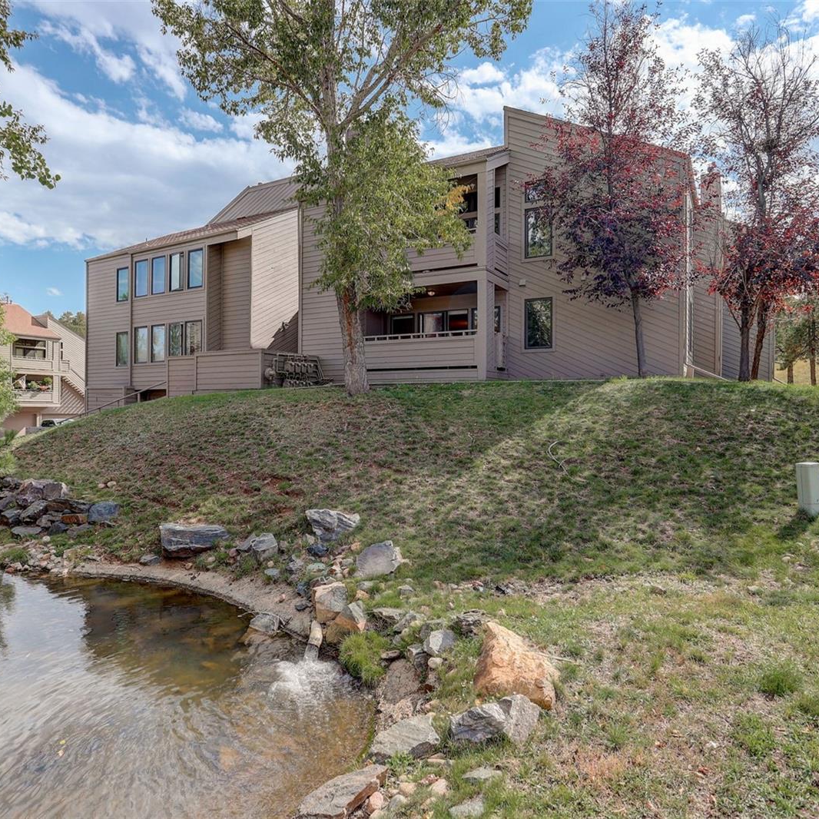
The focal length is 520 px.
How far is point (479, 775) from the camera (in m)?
3.785
